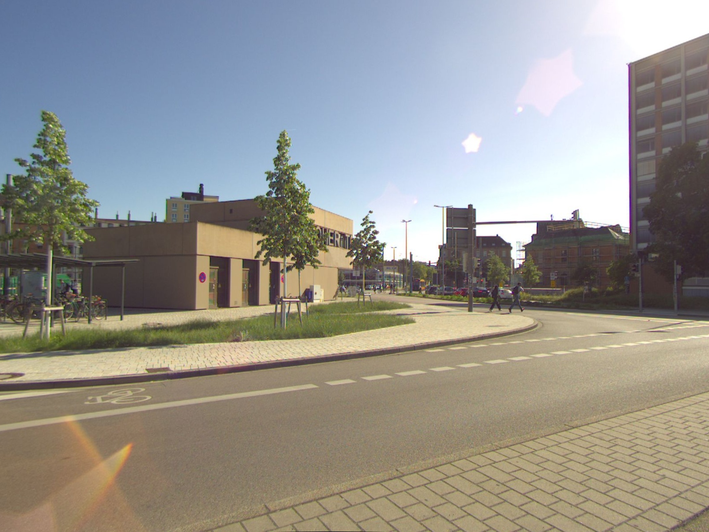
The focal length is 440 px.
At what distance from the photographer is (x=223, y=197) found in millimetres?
33393

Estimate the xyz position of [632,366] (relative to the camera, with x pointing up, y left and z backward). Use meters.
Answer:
(-1.64, -4.73, -7.66)

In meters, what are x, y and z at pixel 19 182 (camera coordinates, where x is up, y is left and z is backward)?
(2.09, 8.74, -10.98)

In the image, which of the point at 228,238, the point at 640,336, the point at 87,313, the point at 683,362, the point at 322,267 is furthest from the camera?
the point at 322,267

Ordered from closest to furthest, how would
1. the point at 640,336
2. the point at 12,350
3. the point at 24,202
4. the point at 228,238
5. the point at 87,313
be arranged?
the point at 12,350 → the point at 24,202 → the point at 640,336 → the point at 87,313 → the point at 228,238

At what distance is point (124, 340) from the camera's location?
1055 centimetres

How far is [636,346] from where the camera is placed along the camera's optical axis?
10.1 metres

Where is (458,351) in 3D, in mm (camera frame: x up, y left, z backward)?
(-1749, -2210, -9426)

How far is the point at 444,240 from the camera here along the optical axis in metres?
26.7

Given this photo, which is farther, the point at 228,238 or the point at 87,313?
the point at 228,238

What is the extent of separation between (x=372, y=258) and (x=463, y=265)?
553cm

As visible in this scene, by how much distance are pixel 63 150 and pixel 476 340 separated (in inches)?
470

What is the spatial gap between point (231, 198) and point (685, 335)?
28551mm

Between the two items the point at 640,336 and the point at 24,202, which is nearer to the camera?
the point at 24,202

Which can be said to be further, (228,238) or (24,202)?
(228,238)

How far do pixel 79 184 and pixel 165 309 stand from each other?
445 inches

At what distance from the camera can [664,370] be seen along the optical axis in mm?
7392

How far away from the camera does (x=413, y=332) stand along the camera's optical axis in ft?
40.0

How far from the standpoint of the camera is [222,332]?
12.0 meters

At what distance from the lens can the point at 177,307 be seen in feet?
73.0

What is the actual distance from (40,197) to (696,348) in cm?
1556

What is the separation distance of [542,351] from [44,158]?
42.5ft

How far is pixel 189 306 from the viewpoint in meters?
22.9
